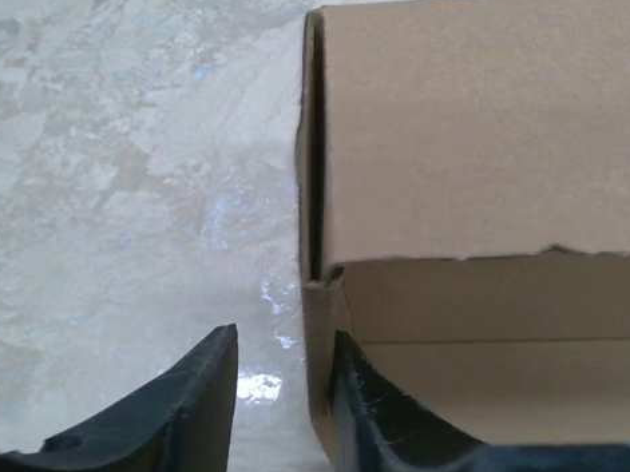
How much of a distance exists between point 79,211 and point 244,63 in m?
0.13

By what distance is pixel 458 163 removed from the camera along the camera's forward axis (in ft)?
0.31

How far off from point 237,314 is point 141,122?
0.14 meters

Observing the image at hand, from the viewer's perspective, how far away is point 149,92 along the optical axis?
325 mm

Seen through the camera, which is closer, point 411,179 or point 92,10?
point 411,179

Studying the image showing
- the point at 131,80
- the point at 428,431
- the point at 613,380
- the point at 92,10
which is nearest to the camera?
the point at 428,431

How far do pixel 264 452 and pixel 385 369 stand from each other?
7.0 centimetres

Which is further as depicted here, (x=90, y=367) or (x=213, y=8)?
(x=213, y=8)

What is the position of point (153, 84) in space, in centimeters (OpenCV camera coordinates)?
(-10.1, -9.4, 32.7)

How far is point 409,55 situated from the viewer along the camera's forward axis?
108 mm

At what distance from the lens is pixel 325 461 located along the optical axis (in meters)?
0.24

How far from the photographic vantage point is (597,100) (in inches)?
3.90

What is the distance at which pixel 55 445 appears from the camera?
0.07m

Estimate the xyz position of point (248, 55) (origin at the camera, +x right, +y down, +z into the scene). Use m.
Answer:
(-0.042, -0.113, 0.331)

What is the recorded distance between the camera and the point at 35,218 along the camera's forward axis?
29.7 cm

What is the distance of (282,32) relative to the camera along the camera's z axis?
1.102 ft

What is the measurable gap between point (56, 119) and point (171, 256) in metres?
0.12

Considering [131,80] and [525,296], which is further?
[131,80]

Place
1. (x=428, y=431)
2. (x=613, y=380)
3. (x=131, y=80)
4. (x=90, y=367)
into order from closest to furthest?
(x=428, y=431), (x=613, y=380), (x=90, y=367), (x=131, y=80)

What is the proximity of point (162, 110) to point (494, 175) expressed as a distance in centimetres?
26.8

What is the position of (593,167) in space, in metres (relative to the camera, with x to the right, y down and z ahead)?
(0.048, -0.012, 0.091)

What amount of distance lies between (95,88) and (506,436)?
0.31 metres

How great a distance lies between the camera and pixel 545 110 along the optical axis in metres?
0.10
